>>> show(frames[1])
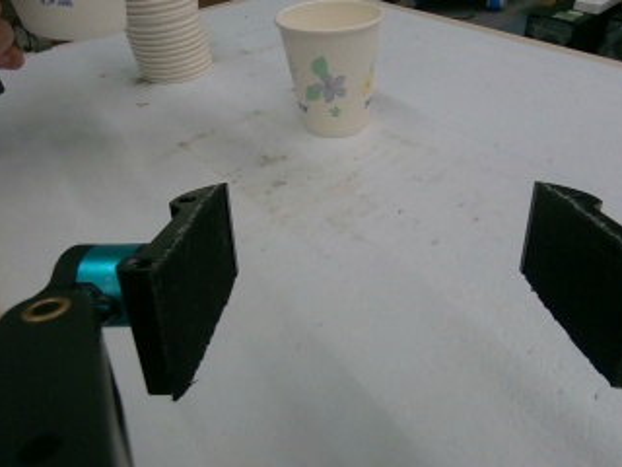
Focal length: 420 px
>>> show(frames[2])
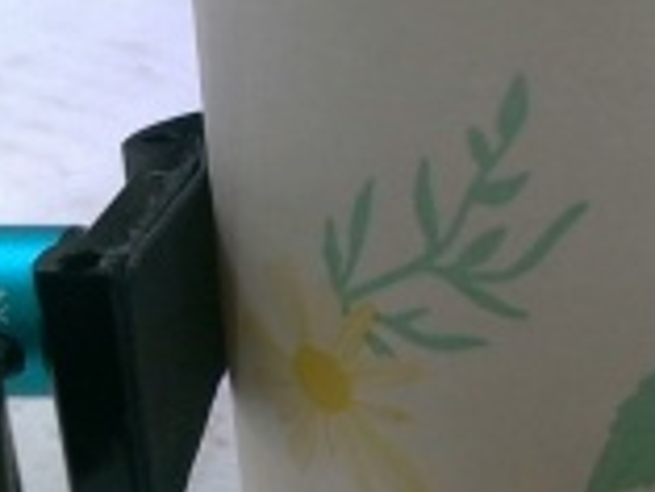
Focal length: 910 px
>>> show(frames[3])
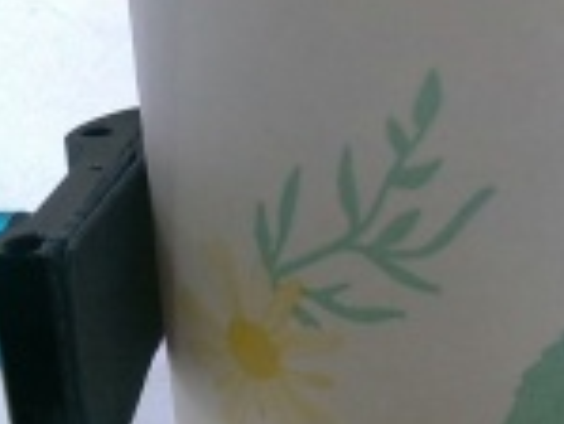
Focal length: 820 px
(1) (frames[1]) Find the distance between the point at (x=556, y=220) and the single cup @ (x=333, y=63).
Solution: 21.7 cm.
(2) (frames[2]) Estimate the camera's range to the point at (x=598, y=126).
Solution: 5.9 cm.
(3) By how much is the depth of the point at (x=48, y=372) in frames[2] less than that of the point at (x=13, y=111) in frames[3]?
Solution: 14.5 cm.
